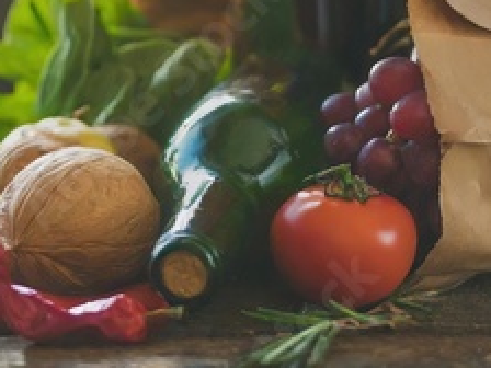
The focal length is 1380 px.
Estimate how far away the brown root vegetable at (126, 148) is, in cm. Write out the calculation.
Edges: (98, 125), (159, 182)
Physical span ≈ 6.2 cm
Span in the image = √((159 - 98)² + (182 - 125)²) = 83 px
Distance = focal length · physical span / span in the image = 1380 · 6.2 / 83 = 103.1 cm
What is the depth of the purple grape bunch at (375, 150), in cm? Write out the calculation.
Edges: (377, 61), (427, 245)
Physical span ≈ 12.7 cm
Span in the image = √((427 - 377)² + (245 - 61)²) = 191 px
Distance = focal length · physical span / span in the image = 1380 · 12.7 / 191 = 91.8 cm
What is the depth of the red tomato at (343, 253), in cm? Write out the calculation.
Edges: (269, 240), (418, 240)
Physical span ≈ 9.0 cm
Span in the image = 418 - 269 = 149 px
Distance = focal length · physical span / span in the image = 1380 · 9.0 / 149 = 83.4 cm
